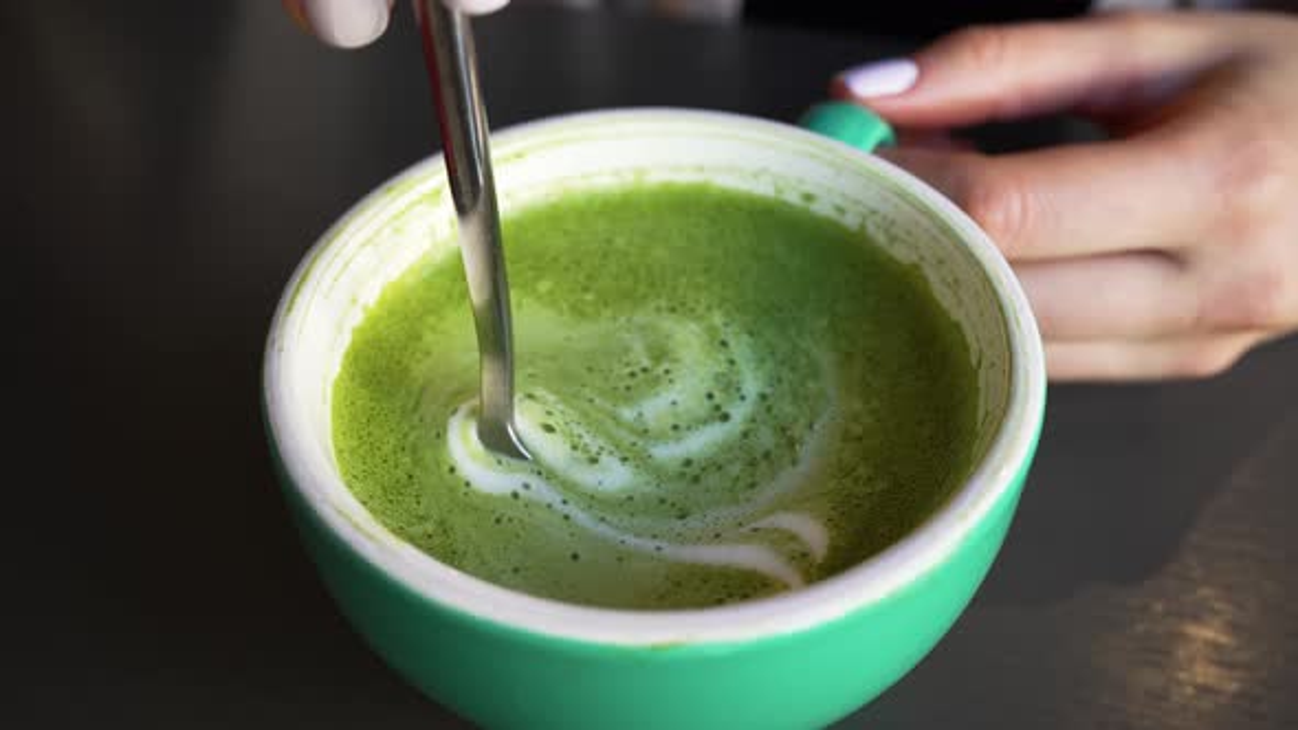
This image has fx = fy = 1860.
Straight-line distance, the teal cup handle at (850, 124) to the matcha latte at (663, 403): 6 cm.
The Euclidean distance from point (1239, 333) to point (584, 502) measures 13 cm.
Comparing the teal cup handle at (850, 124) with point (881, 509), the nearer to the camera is point (881, 509).
